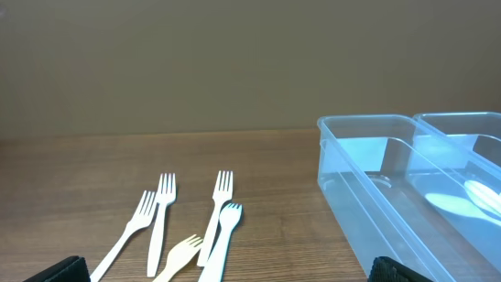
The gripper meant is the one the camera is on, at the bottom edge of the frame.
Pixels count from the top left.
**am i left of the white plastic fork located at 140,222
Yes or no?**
no

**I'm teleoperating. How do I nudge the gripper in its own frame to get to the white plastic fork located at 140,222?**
left 11.5 cm / down 15.8 cm / forward 23.5 cm

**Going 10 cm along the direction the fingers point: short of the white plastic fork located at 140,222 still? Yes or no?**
yes

